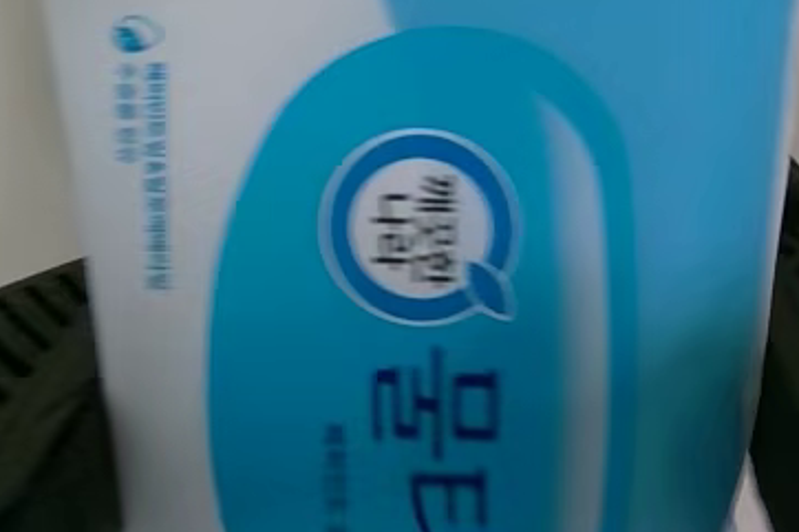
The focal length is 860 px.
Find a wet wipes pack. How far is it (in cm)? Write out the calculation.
Position in the image: (422, 45)
Edges: (82, 228), (773, 228)
Size in the image = 773 - 82 = 691 px
Physical size ~ 7.1 cm
Depth = focal length * physical size / size in the image = 860 * 7.1 / 691 = 8.8 cm
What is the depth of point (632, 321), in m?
0.087
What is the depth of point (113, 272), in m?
0.088
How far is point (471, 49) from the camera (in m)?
0.081
